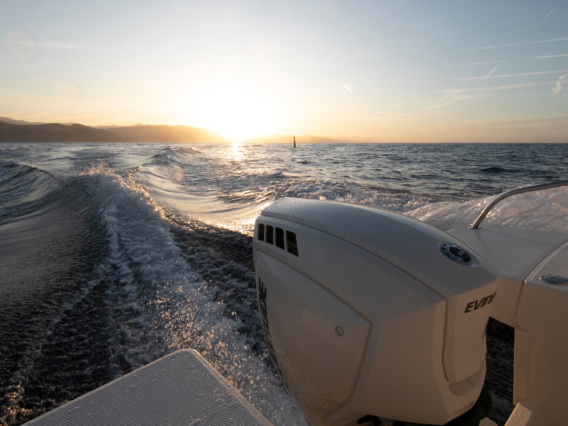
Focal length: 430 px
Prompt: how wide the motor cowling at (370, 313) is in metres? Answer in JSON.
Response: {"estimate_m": 0.55}

